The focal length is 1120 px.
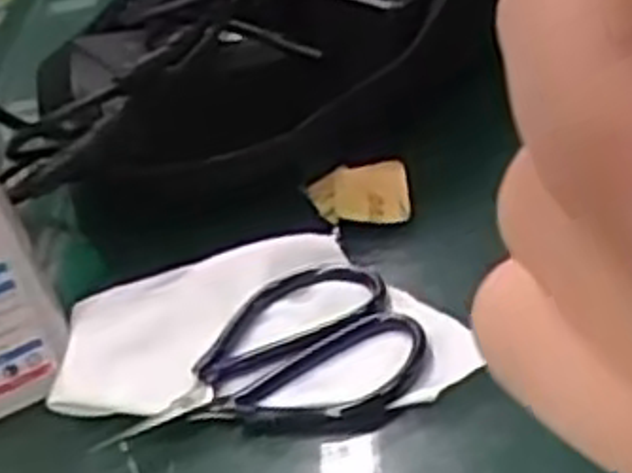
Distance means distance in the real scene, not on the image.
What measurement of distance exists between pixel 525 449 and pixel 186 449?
12.0cm

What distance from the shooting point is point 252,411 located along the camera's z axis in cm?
39.8

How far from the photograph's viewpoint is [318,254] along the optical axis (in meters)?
0.452

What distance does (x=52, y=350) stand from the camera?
16.50 inches

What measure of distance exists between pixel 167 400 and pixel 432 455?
101mm

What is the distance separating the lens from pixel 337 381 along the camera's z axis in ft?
1.316

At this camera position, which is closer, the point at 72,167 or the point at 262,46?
the point at 72,167

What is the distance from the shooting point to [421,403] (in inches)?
15.14

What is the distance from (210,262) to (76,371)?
7.0 centimetres

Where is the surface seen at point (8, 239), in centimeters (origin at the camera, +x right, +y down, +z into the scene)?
(-10.6, 0.1, 39.2)

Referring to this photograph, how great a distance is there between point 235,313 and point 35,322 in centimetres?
7.4

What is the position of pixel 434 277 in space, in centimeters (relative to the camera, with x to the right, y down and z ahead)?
(4.7, 1.6, 44.2)

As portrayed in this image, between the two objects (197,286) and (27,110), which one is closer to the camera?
(197,286)

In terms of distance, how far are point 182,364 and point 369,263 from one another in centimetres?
8.7

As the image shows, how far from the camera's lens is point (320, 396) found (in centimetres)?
39.8

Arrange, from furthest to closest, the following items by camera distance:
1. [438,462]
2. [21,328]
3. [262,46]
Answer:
[262,46] → [21,328] → [438,462]

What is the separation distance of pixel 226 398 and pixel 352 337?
5.1 centimetres

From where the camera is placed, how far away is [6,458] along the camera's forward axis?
0.444 meters

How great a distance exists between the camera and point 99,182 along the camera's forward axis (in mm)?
470

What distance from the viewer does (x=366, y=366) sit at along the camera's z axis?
0.403 m

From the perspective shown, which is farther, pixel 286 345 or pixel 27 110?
pixel 27 110

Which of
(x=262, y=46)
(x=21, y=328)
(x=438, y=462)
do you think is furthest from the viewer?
(x=262, y=46)

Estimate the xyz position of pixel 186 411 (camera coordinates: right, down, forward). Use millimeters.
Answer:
(-46, 62, 403)
